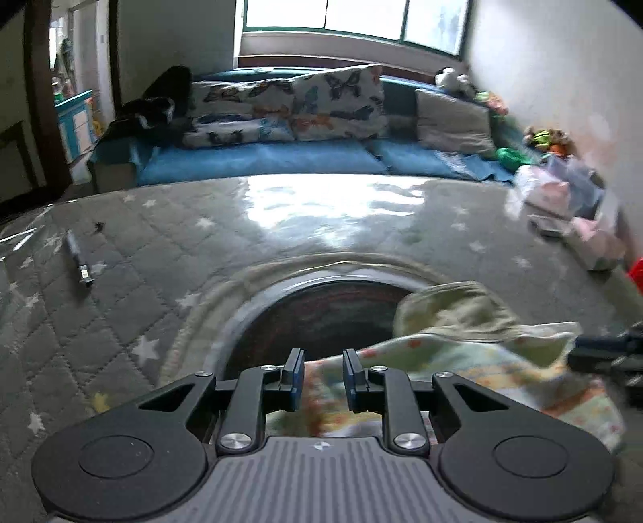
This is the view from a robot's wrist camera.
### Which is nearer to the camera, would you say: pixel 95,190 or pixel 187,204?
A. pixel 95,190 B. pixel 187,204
B.

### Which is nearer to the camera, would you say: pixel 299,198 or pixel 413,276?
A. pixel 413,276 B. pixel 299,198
A.

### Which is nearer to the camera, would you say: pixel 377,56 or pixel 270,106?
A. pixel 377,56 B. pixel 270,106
B.

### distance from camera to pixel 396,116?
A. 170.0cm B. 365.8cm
A.

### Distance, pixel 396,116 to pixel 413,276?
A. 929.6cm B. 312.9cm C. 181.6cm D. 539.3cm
C.

